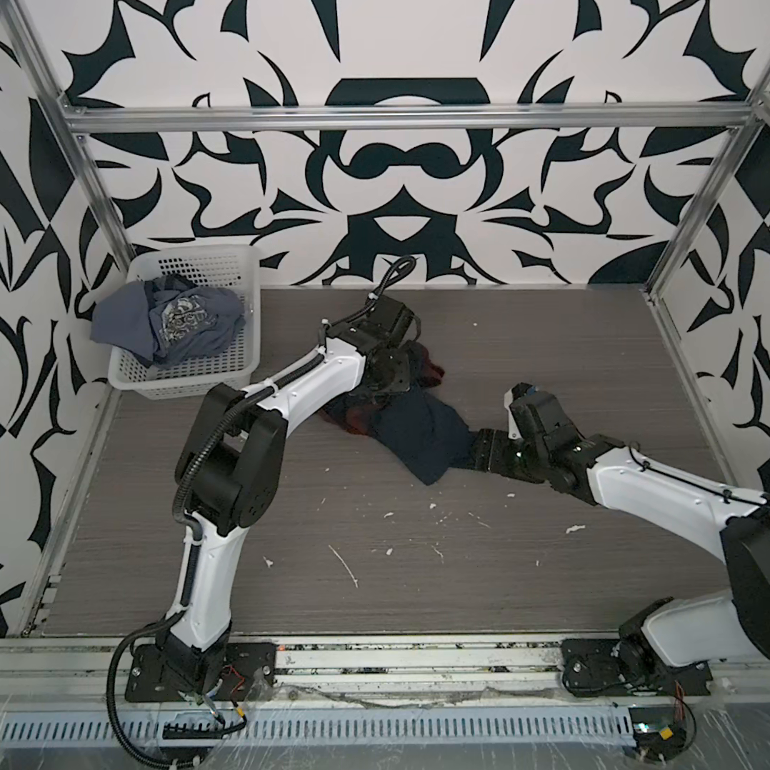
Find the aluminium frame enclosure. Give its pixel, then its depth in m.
(71, 119), 0.941 m
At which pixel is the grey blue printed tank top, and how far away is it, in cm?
(172, 321), 107.1 cm
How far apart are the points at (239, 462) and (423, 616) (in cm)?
44.3
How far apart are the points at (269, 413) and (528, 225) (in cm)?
81.4
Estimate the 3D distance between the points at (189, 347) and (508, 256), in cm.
71.1
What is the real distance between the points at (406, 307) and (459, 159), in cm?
40.4
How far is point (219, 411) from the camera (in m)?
0.562
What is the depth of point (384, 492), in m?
0.931
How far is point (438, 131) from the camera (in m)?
0.989
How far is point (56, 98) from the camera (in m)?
0.918
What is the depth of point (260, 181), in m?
1.076
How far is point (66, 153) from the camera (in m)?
0.986
